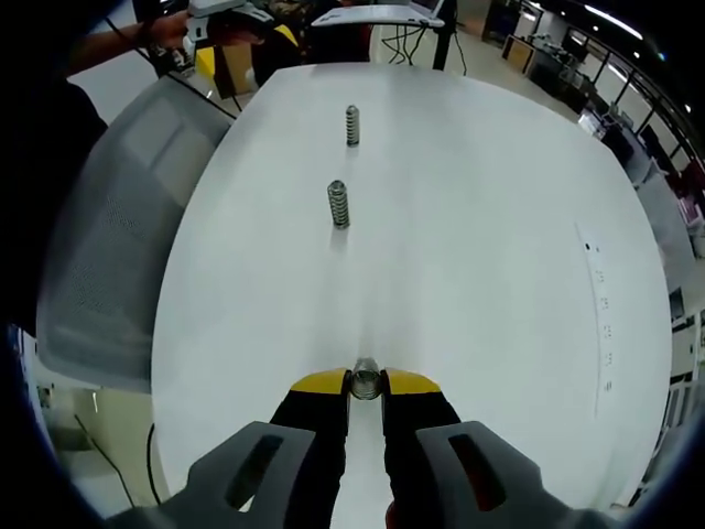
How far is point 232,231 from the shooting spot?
22.7cm

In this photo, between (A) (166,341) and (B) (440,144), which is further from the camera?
(B) (440,144)

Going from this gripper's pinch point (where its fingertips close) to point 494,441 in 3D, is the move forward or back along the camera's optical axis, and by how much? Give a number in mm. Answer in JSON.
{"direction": "back", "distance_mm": 82}

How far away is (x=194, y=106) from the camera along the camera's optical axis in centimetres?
23.6

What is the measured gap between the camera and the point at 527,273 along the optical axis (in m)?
0.212

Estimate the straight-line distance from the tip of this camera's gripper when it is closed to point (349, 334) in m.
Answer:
0.068

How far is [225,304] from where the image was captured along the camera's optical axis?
0.199 meters

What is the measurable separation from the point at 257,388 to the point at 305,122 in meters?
0.348

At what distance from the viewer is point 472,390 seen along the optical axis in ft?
0.567

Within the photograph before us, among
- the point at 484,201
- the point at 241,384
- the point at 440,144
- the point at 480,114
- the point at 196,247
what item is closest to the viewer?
the point at 241,384

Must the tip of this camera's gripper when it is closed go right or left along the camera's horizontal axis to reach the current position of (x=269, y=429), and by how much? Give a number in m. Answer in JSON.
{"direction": "left", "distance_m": 0.031}

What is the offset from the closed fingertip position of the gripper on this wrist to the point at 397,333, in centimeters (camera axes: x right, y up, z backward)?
(2.7, 0.7, -6.7)

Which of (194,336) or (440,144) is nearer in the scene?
(194,336)

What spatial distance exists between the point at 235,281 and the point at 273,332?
2.61 inches

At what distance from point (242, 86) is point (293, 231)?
100.36 inches

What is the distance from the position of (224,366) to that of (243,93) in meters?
2.673

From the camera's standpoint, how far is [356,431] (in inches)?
6.37

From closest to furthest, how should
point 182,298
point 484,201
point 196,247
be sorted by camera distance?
point 182,298 → point 196,247 → point 484,201

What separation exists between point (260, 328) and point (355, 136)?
243 mm

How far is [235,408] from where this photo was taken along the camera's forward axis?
0.538ft

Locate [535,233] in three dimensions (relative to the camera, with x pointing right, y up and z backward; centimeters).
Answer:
(22.0, 4.6, -23.2)

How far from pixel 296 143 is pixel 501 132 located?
345 millimetres

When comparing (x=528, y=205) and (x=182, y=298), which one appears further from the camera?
(x=528, y=205)

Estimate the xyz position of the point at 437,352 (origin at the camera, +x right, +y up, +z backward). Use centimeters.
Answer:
(6.7, -7.2, -18.6)

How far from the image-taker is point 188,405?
0.523 feet

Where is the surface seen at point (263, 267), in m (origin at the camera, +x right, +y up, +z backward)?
(-0.094, 0.002, -0.213)

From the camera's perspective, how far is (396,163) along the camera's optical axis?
0.857 ft
